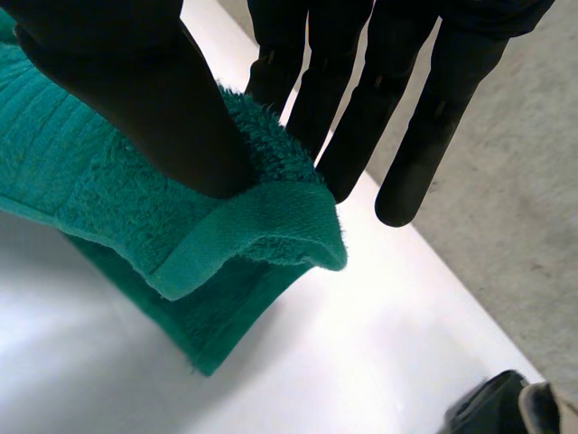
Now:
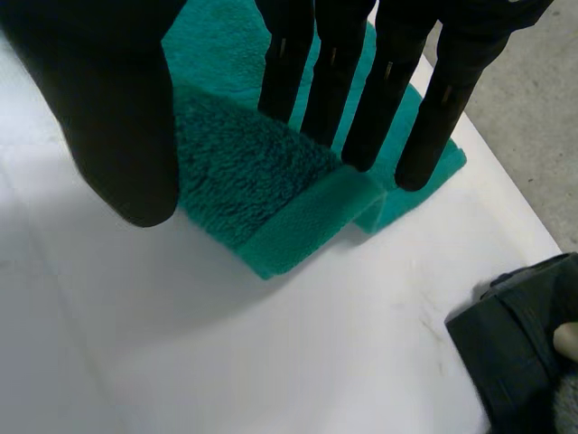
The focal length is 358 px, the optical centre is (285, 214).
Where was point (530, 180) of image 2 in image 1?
[481, 289]
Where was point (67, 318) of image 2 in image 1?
out of view
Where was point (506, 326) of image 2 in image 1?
out of view
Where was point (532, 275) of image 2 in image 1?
[483, 404]
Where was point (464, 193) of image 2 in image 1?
[430, 323]
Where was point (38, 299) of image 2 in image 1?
out of view
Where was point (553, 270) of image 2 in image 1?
[498, 395]
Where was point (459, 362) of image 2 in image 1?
out of view
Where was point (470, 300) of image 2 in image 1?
[444, 425]
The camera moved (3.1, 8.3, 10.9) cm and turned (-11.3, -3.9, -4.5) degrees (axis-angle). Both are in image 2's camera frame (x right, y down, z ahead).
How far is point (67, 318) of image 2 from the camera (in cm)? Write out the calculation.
Match in image 1: out of view, so can't triangulate
Depth by eye ≈ 9.9 cm
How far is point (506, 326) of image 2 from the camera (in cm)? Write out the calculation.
Match in image 1: out of view, so can't triangulate
Depth by eye ≈ 19.1 cm
